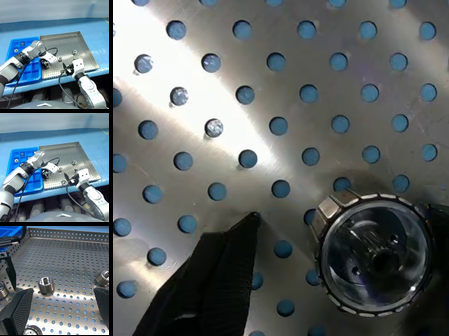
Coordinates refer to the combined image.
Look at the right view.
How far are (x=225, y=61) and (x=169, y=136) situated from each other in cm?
3.1

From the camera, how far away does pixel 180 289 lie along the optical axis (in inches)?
2.71

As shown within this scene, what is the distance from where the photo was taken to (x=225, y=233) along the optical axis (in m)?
0.087

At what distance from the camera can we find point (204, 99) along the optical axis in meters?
0.114

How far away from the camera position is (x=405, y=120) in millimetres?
117

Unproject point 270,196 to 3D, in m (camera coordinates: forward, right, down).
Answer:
(0.116, -0.003, 0.010)

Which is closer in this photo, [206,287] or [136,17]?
[206,287]

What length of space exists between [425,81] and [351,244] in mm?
66

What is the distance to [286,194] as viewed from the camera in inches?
4.59

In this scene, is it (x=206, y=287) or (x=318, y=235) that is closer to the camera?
(x=206, y=287)

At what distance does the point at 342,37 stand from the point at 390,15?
0.063 ft

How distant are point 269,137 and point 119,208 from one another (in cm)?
5.5

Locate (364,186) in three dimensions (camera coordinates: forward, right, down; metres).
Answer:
(0.117, 0.030, 0.007)

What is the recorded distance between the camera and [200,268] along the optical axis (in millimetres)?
74

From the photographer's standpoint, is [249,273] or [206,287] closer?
[206,287]

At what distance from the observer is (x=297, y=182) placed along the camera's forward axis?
11.6 cm

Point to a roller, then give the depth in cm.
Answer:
[374, 250], 9.4 cm

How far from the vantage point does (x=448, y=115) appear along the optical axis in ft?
0.384
